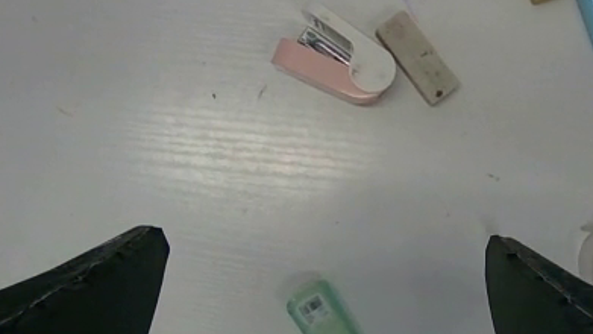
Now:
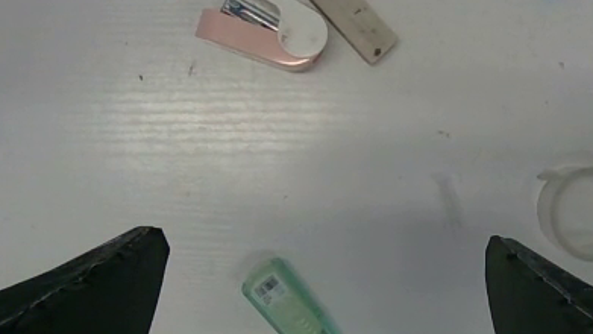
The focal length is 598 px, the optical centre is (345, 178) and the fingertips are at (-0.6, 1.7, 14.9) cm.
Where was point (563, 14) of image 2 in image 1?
out of view
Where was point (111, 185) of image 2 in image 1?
[173, 194]
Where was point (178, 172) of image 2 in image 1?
[238, 188]
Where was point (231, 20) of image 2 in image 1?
[306, 51]
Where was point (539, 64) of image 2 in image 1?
[591, 120]
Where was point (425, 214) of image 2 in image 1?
[470, 253]
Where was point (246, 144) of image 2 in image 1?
[305, 169]
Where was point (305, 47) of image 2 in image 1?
[373, 83]
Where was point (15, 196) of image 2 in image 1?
[81, 195]
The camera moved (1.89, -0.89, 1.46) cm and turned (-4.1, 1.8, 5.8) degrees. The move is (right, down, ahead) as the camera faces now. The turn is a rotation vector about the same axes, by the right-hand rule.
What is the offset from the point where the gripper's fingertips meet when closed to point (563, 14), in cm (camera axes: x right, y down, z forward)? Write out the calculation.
Same point in image 1: out of view, so can't triangulate
Estimated depth ~ 33.2 cm
Right of the camera = (x - centre x) * depth / focal length = (563 - 345) * 33.2 / 598 = 12.1 cm
Down from the camera = (y - centre y) * depth / focal length = (14 - 178) * 33.2 / 598 = -9.1 cm
Offset = (right, down, depth) - fingertips = (12.1, -9.1, 33.2) - (-0.6, 1.7, 14.9) = (12.7, -10.8, 18.3) cm
Between the fingers? no
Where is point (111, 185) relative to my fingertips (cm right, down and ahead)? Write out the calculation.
Same point in image 1: (173, 194)
Lens distortion: small
Without the rotation = (173, 194) rotated by (4.1, -1.8, -5.8) degrees = (153, 170)
Shift in x = 153 - 111 = 42 px
Pixels from centre = 153 - 345 = -192 px
Depth = (focal length * move right - pixels from centre * move ahead) / shift = (598 * 1.89 - (-192) * 1.46) / 42 = (1130.22 - (-280.32)) / 42 = 1410.54 / 42 = 33.6 cm
Right of the camera ~ -13.3 cm
Down from the camera ~ 0.4 cm
Offset = (right, down, depth) - fingertips = (-13.3, 0.4, 33.6) - (-0.6, 1.7, 14.9) = (-12.7, -1.3, 18.7) cm
Between the fingers? no
